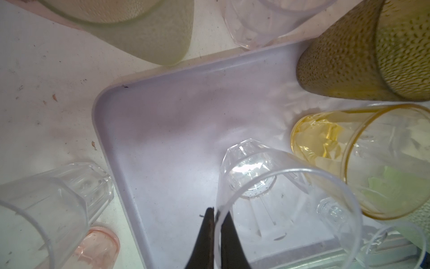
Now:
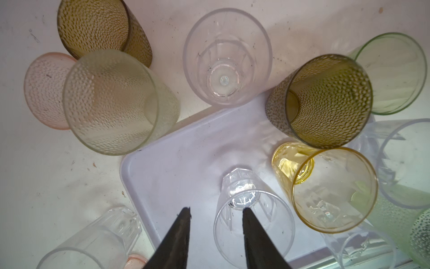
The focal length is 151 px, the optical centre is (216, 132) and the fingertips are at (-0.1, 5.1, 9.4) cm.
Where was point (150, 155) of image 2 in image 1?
[138, 98]
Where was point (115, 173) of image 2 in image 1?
[85, 115]
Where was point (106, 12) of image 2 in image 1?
out of view
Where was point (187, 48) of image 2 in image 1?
out of view
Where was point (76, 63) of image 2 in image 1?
out of view
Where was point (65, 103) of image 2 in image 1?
out of view
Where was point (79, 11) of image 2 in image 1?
out of view
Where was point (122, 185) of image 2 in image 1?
[95, 132]
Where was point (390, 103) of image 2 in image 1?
out of view
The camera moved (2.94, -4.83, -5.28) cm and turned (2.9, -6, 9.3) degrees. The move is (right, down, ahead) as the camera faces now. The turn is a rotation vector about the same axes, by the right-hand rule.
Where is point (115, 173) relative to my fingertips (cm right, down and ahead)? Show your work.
In image 1: (85, 115)
Lens distortion: small, but non-square pixels can throw off triangulation
Estimated depth ≈ 24.5 cm
Right of the camera ≈ -16.5 cm
Down from the camera ≈ 6.4 cm
Offset = (right, down, depth) - fingertips = (-16.5, 6.4, 24.5) - (-0.1, 5.1, 9.4) = (-16.4, 1.3, 15.1) cm
Between the fingers? no
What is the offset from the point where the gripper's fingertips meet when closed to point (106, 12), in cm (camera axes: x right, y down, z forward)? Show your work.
In image 1: out of view, so can't triangulate
Estimated depth ≈ 17.6 cm
Right of the camera ≈ -12.9 cm
Down from the camera ≈ -13.1 cm
Offset = (right, down, depth) - fingertips = (-12.9, -13.1, 17.6) - (-0.1, 5.1, 9.4) = (-12.8, -18.2, 8.2) cm
Between the fingers? no
